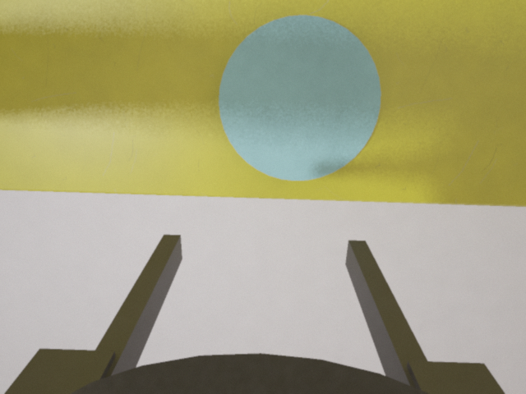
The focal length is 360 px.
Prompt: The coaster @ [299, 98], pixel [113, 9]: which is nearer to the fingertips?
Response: coaster

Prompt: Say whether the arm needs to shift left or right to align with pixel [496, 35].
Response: right

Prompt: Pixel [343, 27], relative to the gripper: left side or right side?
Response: right

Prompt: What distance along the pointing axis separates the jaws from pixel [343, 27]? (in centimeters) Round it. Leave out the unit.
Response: 9

